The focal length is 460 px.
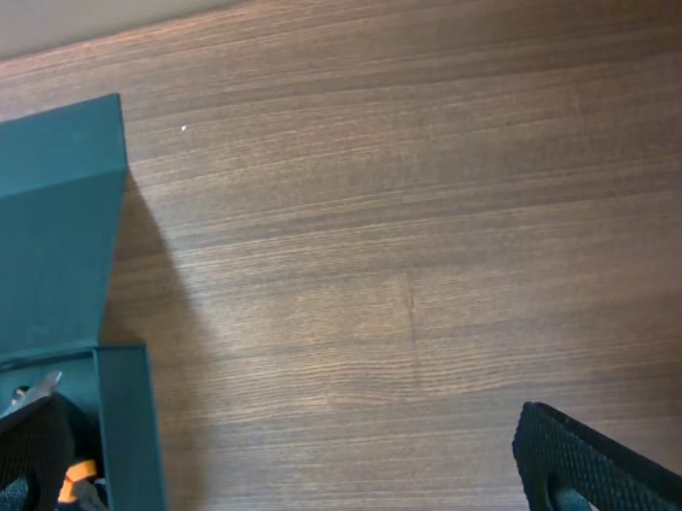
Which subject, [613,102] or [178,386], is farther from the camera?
[613,102]

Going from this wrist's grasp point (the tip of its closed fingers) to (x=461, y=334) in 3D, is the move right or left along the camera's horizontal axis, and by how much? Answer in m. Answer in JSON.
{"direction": "right", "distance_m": 0.106}

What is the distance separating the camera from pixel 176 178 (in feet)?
1.35

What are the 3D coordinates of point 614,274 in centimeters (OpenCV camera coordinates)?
(21.7, 1.5, 39.0)

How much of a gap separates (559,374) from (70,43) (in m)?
0.54

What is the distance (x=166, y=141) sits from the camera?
41.8 centimetres

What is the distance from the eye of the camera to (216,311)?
39.2 centimetres

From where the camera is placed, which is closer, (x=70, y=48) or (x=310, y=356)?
(x=310, y=356)

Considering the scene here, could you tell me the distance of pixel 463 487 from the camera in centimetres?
36.7

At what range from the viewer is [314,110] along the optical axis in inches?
16.49

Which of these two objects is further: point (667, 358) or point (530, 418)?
point (667, 358)

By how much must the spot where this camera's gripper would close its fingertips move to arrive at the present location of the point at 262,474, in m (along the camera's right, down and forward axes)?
(-0.055, 0.145, 0.276)

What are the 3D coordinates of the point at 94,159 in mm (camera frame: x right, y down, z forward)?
(-236, -92, 417)

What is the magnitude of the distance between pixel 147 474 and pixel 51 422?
31.6 cm

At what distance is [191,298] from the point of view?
0.39m

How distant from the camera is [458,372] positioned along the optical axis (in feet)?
1.25

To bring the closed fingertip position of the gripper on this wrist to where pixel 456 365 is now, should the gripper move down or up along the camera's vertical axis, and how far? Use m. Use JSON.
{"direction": "down", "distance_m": 0.054}

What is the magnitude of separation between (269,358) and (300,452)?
0.08 meters

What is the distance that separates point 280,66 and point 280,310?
22.7cm

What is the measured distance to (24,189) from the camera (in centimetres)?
41.5

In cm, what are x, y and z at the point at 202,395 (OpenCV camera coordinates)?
(-11.8, 11.9, 38.1)

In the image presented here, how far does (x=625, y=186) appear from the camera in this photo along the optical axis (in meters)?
0.40

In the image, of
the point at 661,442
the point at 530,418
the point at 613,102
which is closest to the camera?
the point at 530,418

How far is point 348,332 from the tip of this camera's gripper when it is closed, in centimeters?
29.5

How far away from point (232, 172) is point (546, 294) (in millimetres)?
285

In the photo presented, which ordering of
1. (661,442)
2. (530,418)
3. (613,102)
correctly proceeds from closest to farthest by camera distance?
(530,418) < (661,442) < (613,102)

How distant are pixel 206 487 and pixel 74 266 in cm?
21.2
